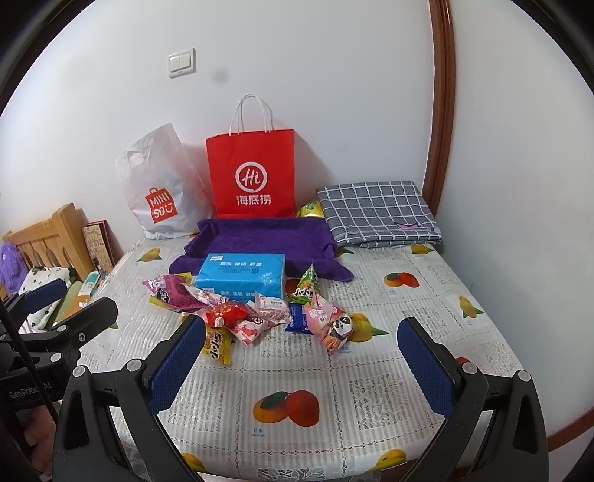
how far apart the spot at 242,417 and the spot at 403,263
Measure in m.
I'd say 0.461 metres.
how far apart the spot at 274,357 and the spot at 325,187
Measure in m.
I'd say 0.533 metres.
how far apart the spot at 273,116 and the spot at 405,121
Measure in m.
I'd say 0.410 metres.
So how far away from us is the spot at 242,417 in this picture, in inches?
Roughly 8.8 inches from the viewpoint.
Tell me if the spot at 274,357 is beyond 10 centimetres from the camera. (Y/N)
Y
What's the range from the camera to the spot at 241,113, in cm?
Depth: 55.0 centimetres.
